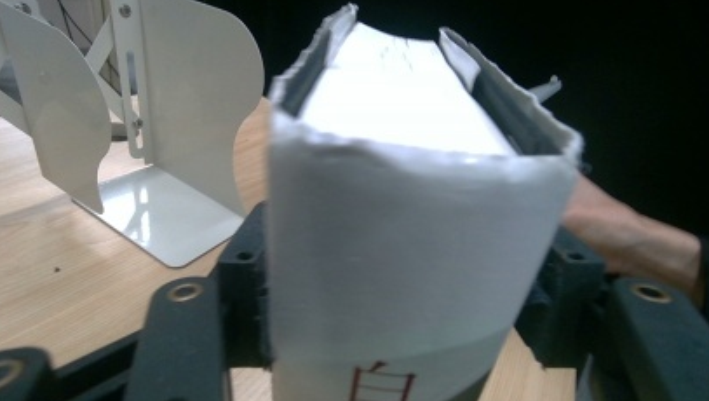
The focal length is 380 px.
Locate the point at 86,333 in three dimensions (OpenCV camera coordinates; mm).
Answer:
(-166, 82, 230)

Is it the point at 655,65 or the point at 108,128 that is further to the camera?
the point at 655,65

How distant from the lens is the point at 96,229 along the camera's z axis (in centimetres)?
30.0

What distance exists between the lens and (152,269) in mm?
281

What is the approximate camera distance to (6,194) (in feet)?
1.01

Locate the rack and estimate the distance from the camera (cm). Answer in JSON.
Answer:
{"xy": [157, 122], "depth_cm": 35.5}

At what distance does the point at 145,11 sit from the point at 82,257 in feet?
0.67

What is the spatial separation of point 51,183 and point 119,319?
171 millimetres

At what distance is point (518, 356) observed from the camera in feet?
0.97

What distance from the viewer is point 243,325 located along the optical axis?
0.07m

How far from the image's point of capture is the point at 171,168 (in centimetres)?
37.2

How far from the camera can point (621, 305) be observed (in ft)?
0.20

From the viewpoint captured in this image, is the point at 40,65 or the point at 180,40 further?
the point at 180,40

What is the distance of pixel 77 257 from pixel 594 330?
32.3 centimetres

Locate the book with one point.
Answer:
(408, 253)

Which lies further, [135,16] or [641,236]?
[135,16]

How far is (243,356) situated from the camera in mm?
77

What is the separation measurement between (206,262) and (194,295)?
0.25 meters

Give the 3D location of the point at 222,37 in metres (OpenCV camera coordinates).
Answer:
(-0.099, -0.122, 0.281)
